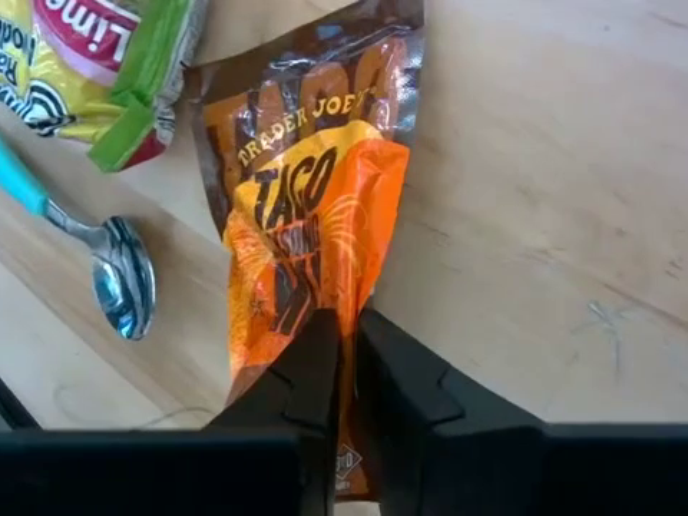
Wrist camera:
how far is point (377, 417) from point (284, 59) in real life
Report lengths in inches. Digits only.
3.6
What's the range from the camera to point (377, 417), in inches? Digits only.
3.3
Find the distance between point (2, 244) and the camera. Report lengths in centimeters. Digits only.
22.4
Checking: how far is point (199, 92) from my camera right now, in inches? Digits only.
5.4
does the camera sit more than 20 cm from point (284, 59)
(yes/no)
no
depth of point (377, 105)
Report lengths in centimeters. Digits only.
10.7
